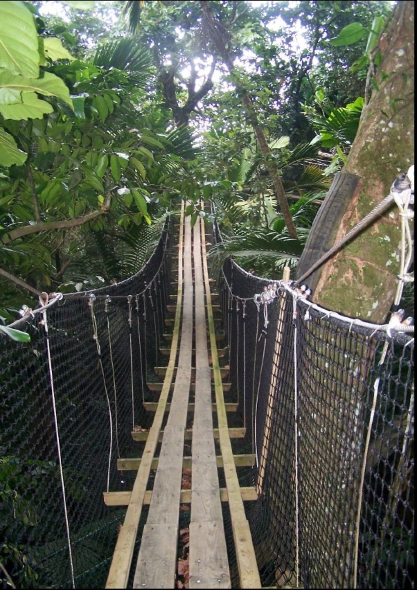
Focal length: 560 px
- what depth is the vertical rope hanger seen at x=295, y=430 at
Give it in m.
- 2.29 m.
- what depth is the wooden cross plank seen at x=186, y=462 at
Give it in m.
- 3.20 m.
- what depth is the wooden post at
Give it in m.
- 2.66 m.
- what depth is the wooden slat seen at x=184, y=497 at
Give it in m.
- 2.73 m.
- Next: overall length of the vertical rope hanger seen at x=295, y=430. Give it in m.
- 1.13 m.
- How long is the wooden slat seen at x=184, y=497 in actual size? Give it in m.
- 0.78 m.
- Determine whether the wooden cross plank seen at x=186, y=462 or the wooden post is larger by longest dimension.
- The wooden post.
